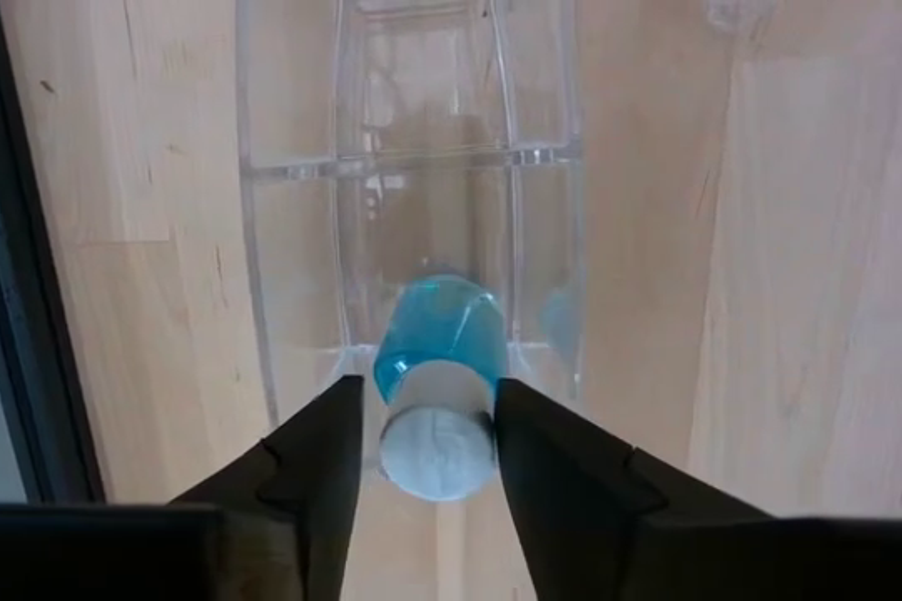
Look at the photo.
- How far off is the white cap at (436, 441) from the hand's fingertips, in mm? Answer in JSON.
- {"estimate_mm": 15}
